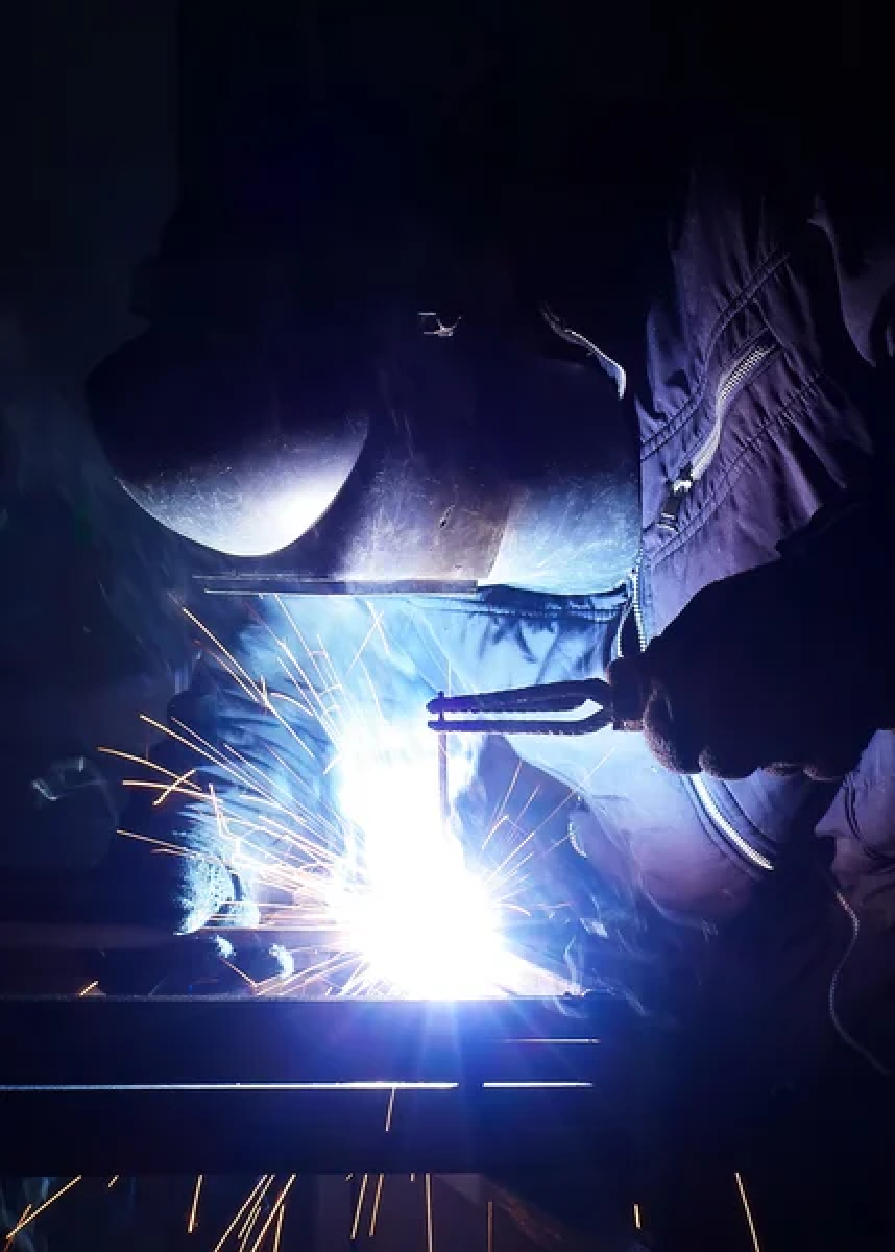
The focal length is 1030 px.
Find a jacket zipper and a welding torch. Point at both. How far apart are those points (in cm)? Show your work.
Jacket zipper: at (716, 430), depth ≈ 60.9 cm
Welding torch: at (526, 710), depth ≈ 54.5 cm
Offset in the image plane ≈ 19.8 cm
Depth offset = 60.9 - 54.5 = 6.4 cm
Distance = √(offset in the image plane² + depth offset²) = √(19.8² + 6.4²) = 20.8 cm
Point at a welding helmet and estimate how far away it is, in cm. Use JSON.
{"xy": [384, 455], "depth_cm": 61.6}
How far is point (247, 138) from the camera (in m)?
0.653
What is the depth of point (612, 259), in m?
0.649
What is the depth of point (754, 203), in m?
0.545
